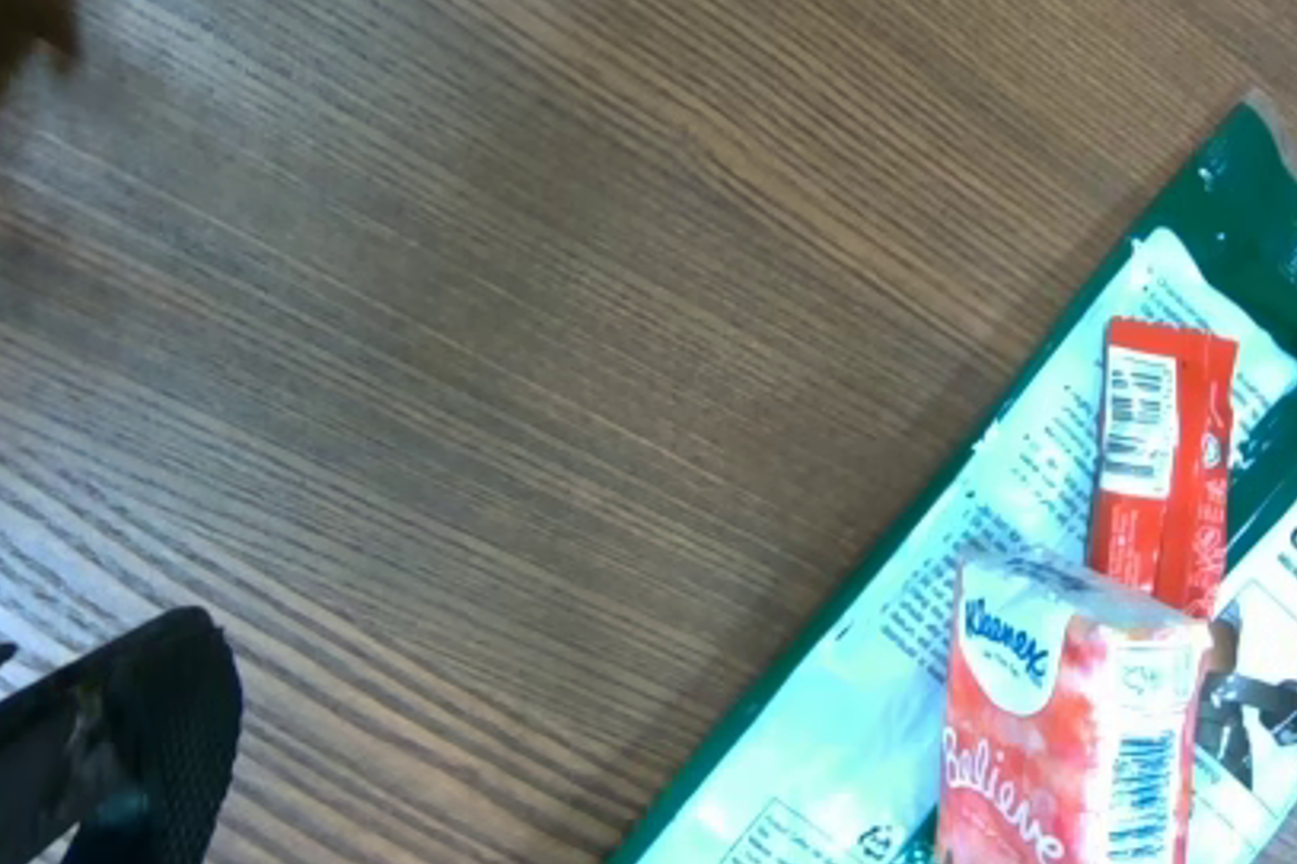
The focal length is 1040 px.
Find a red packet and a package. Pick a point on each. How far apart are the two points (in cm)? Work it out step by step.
Red packet: pixel (1167, 412), depth ≈ 23.0 cm
Package: pixel (1075, 651), depth ≈ 18.9 cm
Offset across the image ≈ 5.1 cm
Depth offset = 23.0 - 18.9 = 4.1 cm
Distance = √(offset across the image² + depth offset²) = √(5.1² + 4.1²) = 6.5 cm
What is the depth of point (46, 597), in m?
0.206
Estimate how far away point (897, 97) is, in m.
0.240
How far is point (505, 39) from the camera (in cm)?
22.2
